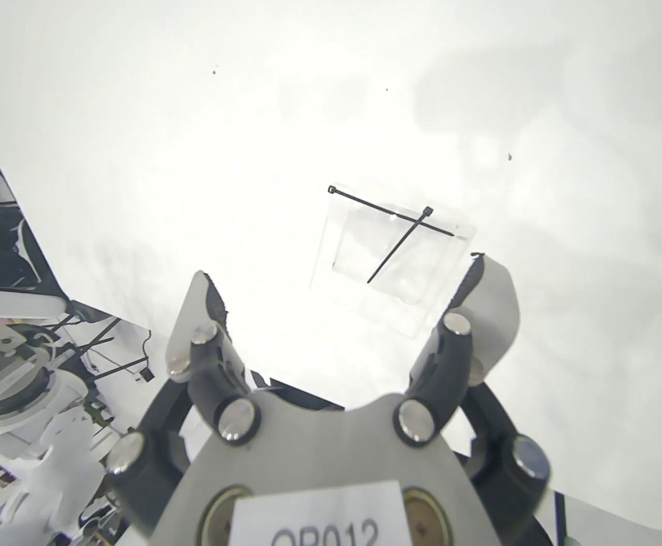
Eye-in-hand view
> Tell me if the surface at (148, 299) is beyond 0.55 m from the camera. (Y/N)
N
